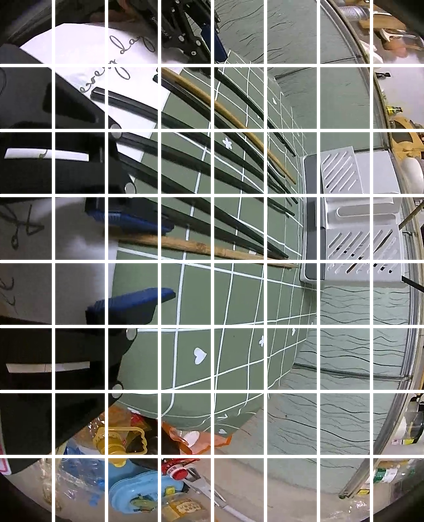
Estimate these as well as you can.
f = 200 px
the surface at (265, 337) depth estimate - 22.2 centimeters
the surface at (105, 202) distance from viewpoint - 6.6 centimeters
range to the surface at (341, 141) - 65.6 centimeters
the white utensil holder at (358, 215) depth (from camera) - 24.1 centimeters
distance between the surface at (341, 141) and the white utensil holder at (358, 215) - 71.8 centimeters
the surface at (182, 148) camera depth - 13.7 centimeters
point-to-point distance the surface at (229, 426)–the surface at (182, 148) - 35.0 centimeters
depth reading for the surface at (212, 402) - 15.6 centimeters
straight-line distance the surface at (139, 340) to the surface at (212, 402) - 10.5 centimeters
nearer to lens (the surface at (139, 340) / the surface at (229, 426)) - The surface at (139, 340)
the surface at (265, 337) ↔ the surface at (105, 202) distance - 21.9 centimeters
